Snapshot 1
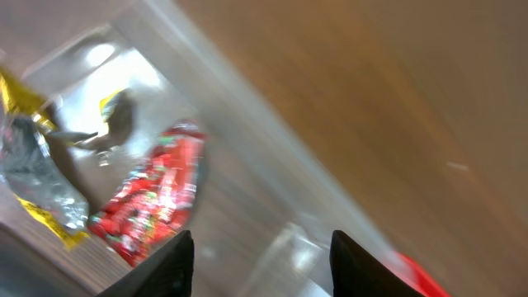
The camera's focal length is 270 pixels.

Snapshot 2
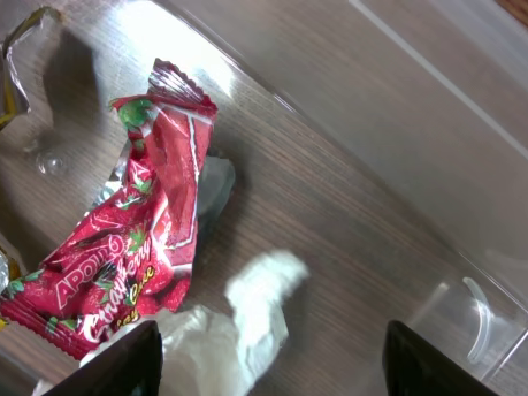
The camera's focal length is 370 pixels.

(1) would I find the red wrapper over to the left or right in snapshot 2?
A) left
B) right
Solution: A) left
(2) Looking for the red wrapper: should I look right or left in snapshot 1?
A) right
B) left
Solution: B) left
